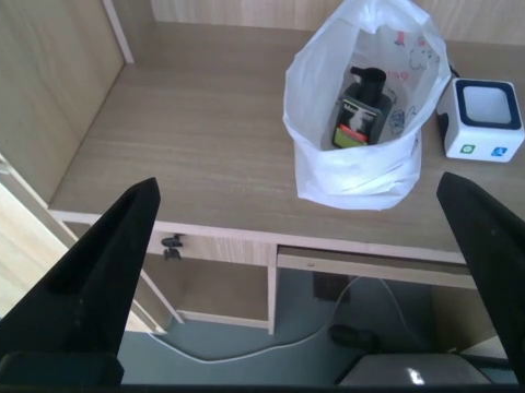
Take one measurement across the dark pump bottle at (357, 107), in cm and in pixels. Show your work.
Actual size ≈ 6.3 cm
Endpoints: (340, 104), (387, 114)
Apparent size = sqrt((387 - 340)^2 + (114 - 104)^2) = 48 px
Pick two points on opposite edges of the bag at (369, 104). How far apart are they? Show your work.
Actual size ≈ 19.0 cm
Endpoints: (284, 104), (434, 104)
Apparent size = 434 - 284 = 150 px
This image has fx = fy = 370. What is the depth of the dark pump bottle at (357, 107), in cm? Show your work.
Depth = focal length * actual size / apparent size = 370 * 6.3 / 48 = 48.6 cm
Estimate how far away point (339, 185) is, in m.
0.446
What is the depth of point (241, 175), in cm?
52.7
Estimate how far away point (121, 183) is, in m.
0.519
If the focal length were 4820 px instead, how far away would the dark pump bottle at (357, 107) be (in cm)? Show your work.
Depth = focal length * actual size / apparent size = 4820 * 6.3 / 48 = 632.6 cm
